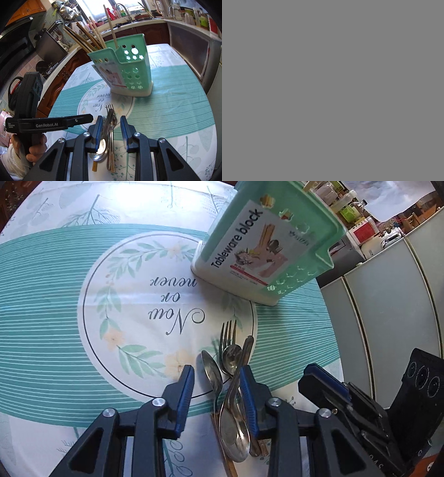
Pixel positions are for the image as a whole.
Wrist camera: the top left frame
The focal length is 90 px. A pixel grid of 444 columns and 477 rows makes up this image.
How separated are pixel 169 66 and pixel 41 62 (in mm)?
1362

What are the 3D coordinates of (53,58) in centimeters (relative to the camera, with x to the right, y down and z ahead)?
(-75.7, -48.8, 84.3)

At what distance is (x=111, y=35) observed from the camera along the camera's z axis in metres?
0.723

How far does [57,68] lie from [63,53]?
0.352 metres

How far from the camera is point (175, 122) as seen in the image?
0.440 ft

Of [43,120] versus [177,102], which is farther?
[177,102]

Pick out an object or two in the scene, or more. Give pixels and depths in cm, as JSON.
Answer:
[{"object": "green tableware holder", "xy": [124, 69], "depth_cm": 16.2}]

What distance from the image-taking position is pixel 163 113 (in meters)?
0.160

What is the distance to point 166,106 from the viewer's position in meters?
0.166

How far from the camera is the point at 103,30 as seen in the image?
3.473ft

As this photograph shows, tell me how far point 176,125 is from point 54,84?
0.724 meters

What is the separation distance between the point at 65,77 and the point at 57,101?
33.5 cm

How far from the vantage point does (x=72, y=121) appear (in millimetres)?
115

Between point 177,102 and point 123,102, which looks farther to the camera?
point 123,102

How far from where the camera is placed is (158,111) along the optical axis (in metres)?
0.170

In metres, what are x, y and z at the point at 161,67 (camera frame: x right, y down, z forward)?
(0.172, -0.096, 0.243)

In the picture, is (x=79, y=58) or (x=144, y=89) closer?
(x=144, y=89)

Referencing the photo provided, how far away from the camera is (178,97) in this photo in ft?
0.528
